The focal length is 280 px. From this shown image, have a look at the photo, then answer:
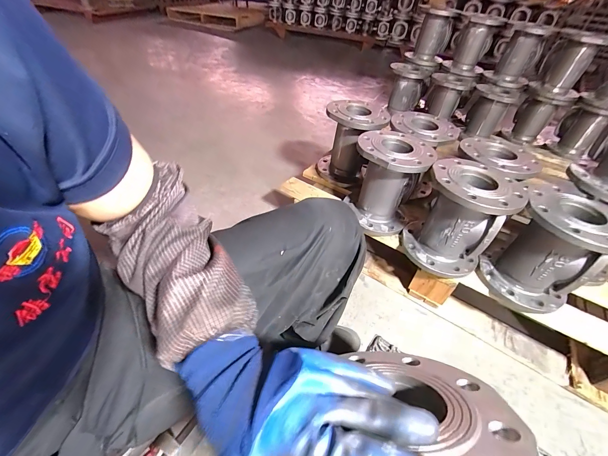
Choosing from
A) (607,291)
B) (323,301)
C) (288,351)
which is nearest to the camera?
(288,351)

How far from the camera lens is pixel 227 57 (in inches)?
92.62

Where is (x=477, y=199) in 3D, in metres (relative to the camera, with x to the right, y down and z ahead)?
(0.344, -0.057, 0.549)

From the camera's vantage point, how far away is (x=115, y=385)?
11.21 inches

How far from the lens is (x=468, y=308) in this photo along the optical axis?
2.633 feet

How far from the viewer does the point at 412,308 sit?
0.806 meters

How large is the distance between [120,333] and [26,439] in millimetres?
99

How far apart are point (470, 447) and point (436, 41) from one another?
1.553m

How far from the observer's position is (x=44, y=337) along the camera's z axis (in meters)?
0.178

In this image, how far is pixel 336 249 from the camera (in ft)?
1.099

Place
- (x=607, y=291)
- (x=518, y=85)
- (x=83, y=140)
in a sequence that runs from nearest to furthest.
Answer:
(x=83, y=140) → (x=607, y=291) → (x=518, y=85)

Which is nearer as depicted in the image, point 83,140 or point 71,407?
point 83,140

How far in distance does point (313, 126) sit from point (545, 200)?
1334 mm

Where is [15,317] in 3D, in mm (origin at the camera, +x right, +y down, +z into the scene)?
(-168, 52, 162)

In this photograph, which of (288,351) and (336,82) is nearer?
(288,351)

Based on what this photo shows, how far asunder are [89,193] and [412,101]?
1.536 meters

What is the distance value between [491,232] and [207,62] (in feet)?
8.199

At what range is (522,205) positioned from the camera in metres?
0.547

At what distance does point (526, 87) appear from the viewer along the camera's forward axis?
47.30 inches

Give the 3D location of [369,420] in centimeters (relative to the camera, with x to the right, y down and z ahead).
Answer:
(4.7, 13.6, 19.7)

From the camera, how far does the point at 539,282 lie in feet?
2.012

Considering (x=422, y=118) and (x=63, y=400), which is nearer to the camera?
(x=63, y=400)

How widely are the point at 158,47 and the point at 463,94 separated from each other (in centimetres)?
228.7
